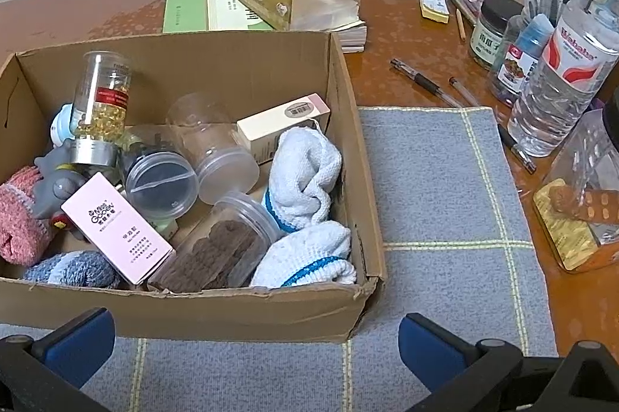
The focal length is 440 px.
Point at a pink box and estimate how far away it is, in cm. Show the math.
Location: (96, 208)
Endpoints: (98, 247), (136, 211)
Span in pixels = sqrt((136 - 98)^2 + (247 - 211)^2) = 52 px
Physical span: about 3.7 cm
Depth = focal length * physical span / span in pixels = 440 * 3.7 / 52 = 31.3 cm
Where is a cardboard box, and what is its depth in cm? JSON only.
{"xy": [255, 71], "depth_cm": 36.5}
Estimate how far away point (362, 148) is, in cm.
26.2
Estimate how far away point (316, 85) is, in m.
0.38
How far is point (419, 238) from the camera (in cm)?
34.9
